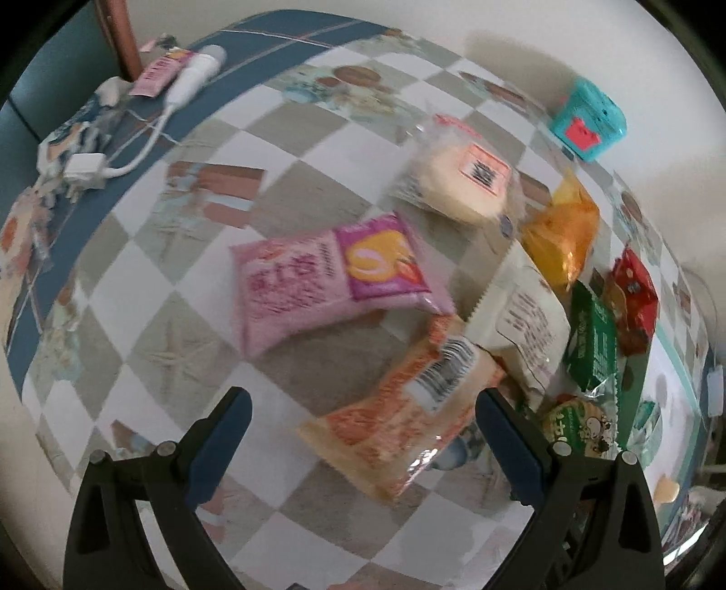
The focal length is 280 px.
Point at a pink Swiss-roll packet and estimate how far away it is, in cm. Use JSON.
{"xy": [341, 273], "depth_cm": 11.9}
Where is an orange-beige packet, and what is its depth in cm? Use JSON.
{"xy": [384, 439], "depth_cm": 11.2}
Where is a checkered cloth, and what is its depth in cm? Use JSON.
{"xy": [137, 355], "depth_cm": 13.4}
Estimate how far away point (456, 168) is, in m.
0.138
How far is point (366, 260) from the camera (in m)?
0.122
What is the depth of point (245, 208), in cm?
16.3
